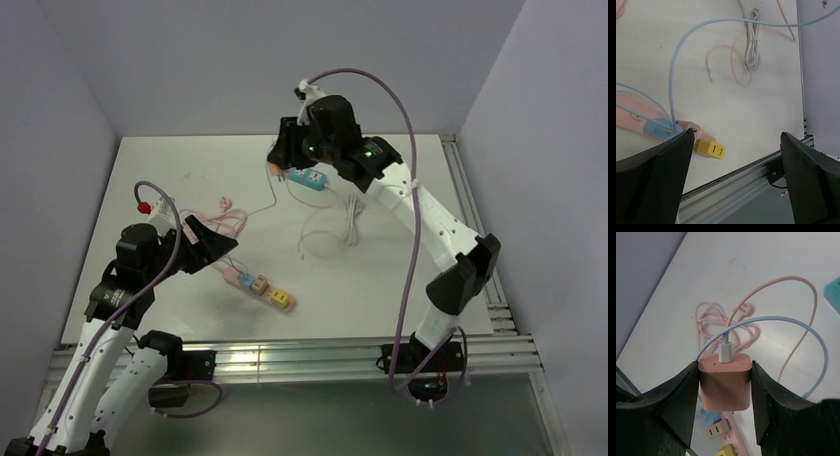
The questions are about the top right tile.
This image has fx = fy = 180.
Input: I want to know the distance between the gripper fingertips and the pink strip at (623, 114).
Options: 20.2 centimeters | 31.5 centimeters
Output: 20.2 centimeters
